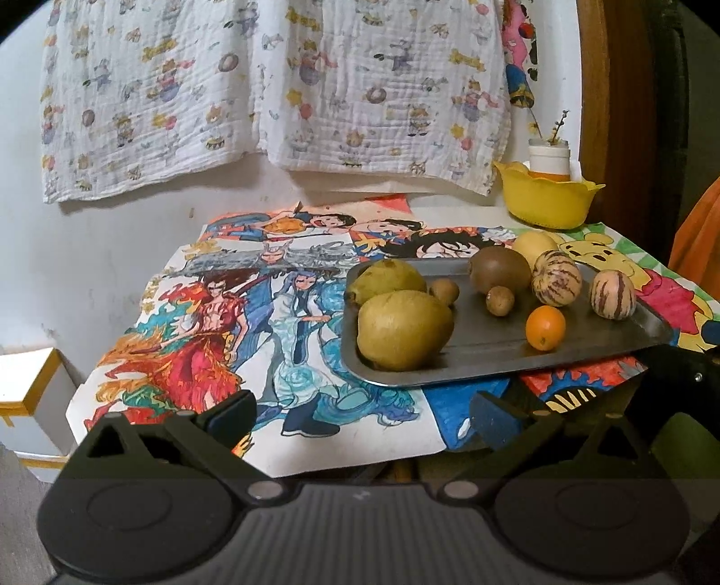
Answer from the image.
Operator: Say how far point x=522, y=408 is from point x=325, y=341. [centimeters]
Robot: 15.5 cm
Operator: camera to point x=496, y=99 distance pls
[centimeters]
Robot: 49.8 cm
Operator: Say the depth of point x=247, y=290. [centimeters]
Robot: 32.0 cm
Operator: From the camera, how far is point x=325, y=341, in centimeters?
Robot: 26.2 cm
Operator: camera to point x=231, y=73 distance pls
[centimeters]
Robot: 41.7 cm
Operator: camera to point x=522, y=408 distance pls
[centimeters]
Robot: 18.8 cm
